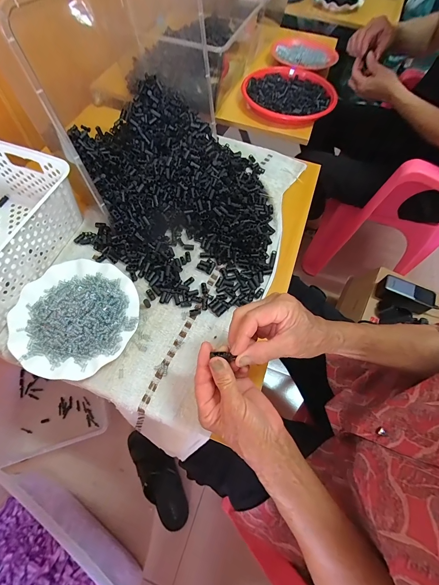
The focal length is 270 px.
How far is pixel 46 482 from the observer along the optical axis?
2.215 ft

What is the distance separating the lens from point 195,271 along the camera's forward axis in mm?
471

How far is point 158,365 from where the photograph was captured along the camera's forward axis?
39.3cm

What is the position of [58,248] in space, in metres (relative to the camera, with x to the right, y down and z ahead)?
(-0.278, -0.075, 0.452)

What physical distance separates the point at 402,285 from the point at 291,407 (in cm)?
46.8

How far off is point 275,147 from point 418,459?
705mm

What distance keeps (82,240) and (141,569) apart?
0.768 m

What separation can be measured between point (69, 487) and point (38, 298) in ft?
1.921

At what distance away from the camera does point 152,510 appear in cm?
70.5

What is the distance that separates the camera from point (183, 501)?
0.699 m

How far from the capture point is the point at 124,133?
52.8 centimetres

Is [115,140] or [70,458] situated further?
[70,458]

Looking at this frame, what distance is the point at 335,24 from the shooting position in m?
1.070

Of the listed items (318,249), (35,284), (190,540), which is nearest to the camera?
(35,284)

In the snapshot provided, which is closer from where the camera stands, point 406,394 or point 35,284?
point 406,394

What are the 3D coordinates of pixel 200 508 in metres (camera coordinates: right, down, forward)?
(-0.054, 0.570, 0.719)

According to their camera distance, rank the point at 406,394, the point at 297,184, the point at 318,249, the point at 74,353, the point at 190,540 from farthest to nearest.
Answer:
the point at 318,249
the point at 190,540
the point at 297,184
the point at 74,353
the point at 406,394

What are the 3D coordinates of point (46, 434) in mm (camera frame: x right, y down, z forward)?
(-505, 412, 764)

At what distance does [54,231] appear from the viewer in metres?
0.423

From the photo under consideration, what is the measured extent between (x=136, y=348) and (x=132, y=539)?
0.604 meters

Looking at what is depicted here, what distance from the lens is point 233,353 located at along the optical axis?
30.1 cm

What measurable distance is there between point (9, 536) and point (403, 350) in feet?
3.038

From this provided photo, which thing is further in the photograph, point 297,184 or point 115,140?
point 297,184
